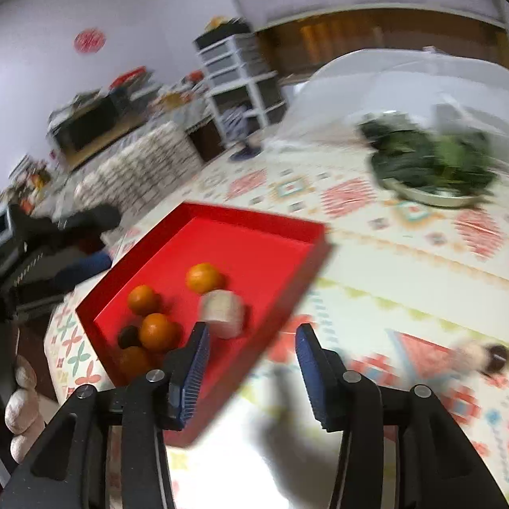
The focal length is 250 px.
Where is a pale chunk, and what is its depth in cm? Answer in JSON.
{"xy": [221, 313], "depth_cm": 19.4}
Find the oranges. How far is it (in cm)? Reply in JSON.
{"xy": [203, 277], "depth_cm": 24.1}
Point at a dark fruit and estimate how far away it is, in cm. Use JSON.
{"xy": [129, 335], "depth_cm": 22.2}
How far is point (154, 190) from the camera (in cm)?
67.3
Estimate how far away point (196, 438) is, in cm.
15.4
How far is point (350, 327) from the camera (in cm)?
18.3
